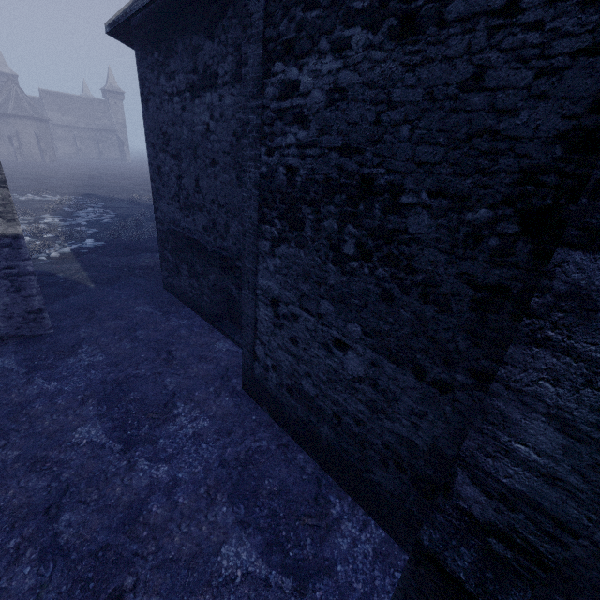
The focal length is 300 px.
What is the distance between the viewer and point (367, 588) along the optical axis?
359 centimetres

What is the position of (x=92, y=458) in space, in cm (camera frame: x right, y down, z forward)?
(-330, 252, 476)

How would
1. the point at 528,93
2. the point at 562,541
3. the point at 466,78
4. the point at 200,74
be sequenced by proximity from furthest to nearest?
the point at 200,74
the point at 466,78
the point at 528,93
the point at 562,541

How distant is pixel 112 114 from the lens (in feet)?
236

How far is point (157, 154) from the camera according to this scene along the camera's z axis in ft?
27.4

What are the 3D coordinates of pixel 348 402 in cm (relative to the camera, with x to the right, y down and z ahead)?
(66, 140, 409)

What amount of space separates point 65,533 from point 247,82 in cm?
637

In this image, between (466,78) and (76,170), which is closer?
(466,78)

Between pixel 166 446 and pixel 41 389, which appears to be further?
pixel 41 389

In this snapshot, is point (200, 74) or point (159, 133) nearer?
point (200, 74)

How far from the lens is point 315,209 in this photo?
12.1 ft

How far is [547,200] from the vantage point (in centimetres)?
210

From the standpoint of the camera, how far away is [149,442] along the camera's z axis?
5113 millimetres

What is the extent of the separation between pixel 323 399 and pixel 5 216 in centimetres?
758

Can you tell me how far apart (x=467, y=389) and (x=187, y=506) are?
13.3 feet

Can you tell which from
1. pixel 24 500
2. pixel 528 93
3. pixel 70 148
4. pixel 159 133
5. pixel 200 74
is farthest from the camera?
pixel 70 148

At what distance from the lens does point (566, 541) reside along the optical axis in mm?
1569

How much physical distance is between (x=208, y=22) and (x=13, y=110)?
70.2m

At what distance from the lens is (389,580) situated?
3.67 m

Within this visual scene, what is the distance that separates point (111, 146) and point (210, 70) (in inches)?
3415

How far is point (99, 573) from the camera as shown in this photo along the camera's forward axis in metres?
3.51

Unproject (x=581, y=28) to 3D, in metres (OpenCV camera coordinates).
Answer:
(1.69, -1.63, 1.80)

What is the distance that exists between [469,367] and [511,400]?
1.21 meters
